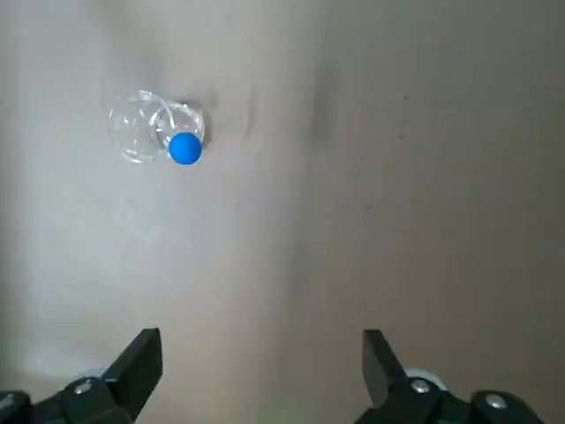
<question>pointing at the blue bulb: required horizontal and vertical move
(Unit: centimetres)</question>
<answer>left by 10.7cm, up by 10.4cm</answer>
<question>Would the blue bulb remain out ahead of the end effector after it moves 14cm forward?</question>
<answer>yep</answer>
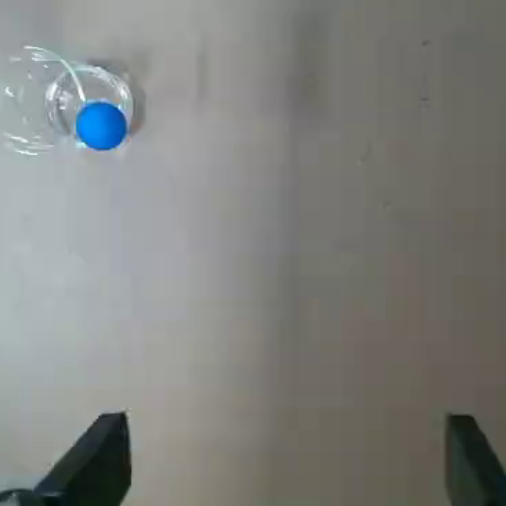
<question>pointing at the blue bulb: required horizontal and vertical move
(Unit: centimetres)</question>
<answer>left by 17.6cm, up by 10.8cm</answer>
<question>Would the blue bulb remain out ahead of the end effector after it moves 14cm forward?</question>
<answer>yep</answer>
